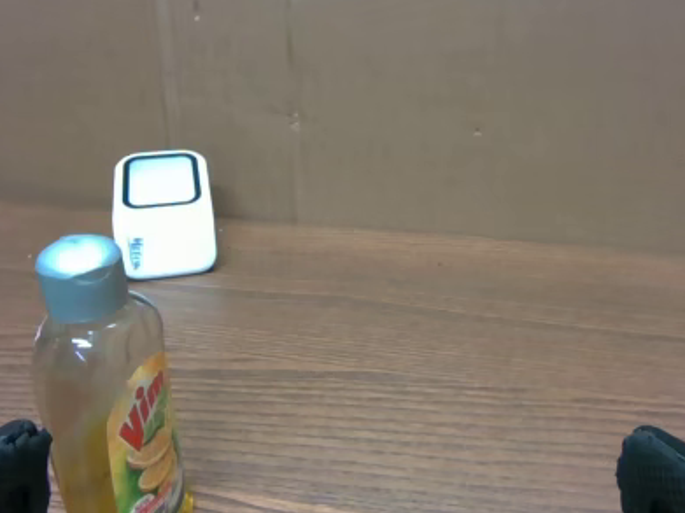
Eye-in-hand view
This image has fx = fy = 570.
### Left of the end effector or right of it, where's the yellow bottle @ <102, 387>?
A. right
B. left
B

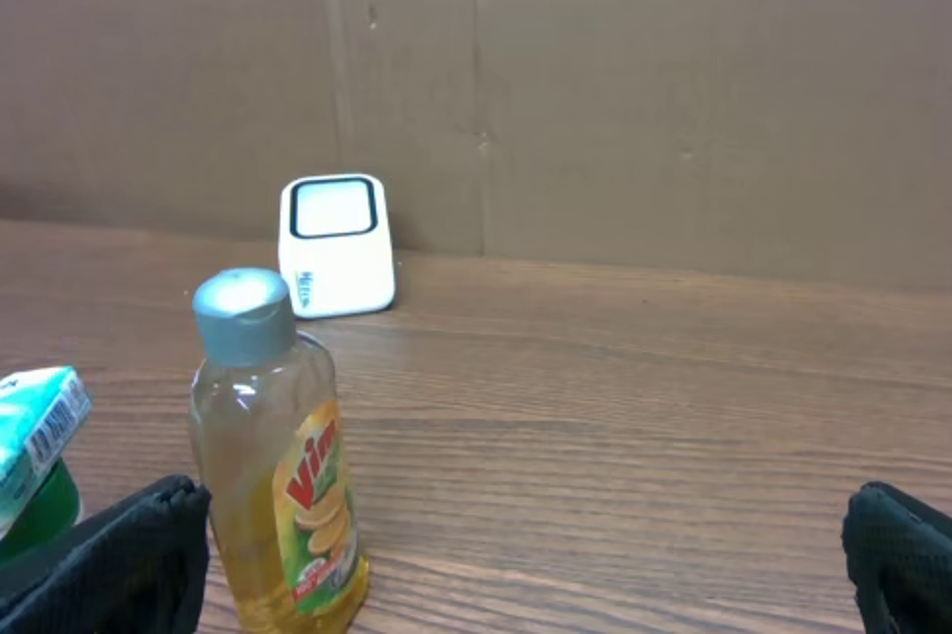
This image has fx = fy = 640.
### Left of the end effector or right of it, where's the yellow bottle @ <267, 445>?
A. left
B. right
A

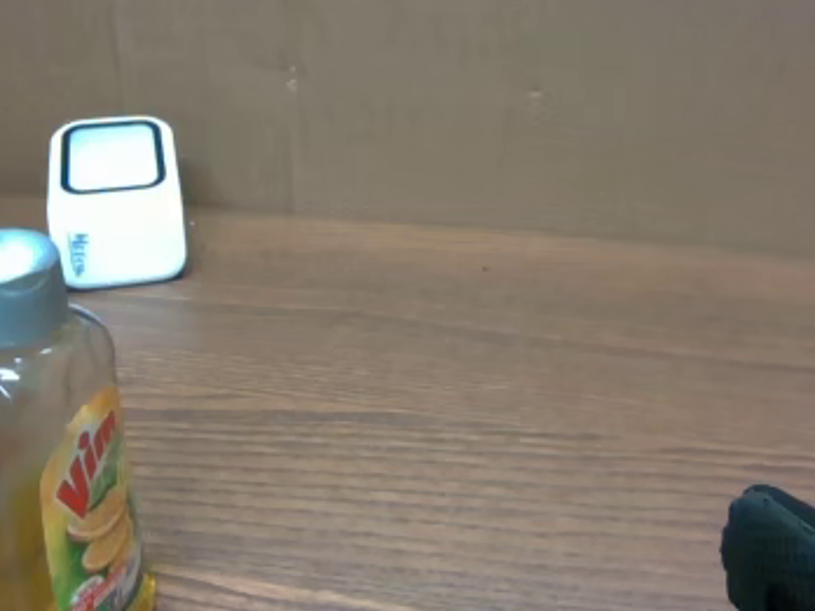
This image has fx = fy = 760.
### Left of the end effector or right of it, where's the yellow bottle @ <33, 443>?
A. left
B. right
A

